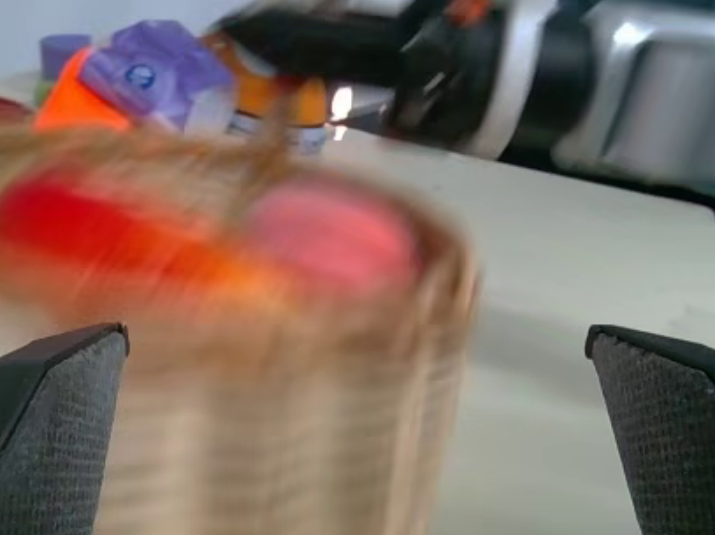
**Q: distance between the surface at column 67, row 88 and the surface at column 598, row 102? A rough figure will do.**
I'd say 50 cm.

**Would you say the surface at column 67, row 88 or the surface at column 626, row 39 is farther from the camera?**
Farther: the surface at column 67, row 88

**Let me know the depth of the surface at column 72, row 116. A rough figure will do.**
About 59 cm.

